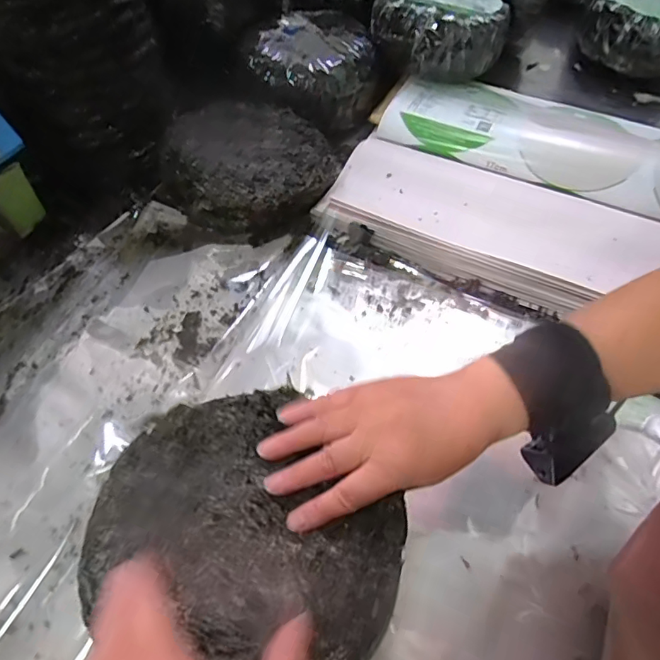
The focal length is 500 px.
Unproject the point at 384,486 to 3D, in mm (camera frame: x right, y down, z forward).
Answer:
(34, 97, 307)

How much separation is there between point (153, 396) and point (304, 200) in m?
0.282

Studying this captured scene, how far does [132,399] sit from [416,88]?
0.581 m

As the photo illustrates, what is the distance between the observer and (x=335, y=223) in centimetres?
61.2

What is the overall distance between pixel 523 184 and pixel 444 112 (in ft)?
0.493

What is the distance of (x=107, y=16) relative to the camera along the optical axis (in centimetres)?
53.4

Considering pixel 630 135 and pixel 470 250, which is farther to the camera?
pixel 630 135

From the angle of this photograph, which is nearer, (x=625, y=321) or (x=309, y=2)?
(x=625, y=321)

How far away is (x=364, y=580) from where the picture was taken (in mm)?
302

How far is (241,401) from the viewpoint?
377 mm

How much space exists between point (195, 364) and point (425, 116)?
0.464 m

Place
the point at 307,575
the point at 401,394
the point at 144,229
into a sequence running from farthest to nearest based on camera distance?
the point at 144,229
the point at 401,394
the point at 307,575

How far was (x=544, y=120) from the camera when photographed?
698 millimetres

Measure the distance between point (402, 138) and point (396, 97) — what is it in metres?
0.064

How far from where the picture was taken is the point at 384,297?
1.874ft

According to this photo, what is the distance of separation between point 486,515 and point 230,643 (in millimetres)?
254

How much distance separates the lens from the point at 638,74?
807 millimetres

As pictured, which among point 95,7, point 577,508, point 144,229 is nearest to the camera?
point 577,508

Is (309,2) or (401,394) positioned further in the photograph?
(309,2)

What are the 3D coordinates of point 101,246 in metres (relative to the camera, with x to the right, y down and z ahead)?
(-0.275, -0.100, 0.612)

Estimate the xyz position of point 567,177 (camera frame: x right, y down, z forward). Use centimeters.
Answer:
(31.1, -19.8, 65.5)

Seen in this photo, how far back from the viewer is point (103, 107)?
22.72 inches

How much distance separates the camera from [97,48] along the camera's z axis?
54.0 cm
